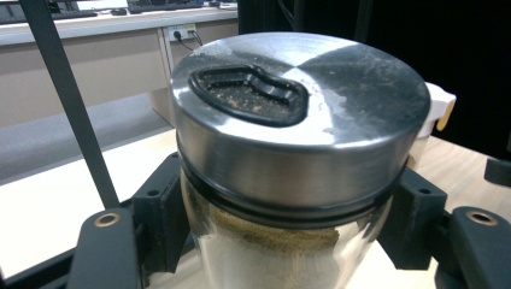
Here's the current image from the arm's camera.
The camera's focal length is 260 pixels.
### Does the steel lid near (295, 113) fit in 20 mm of space side to side? Yes or no?
no

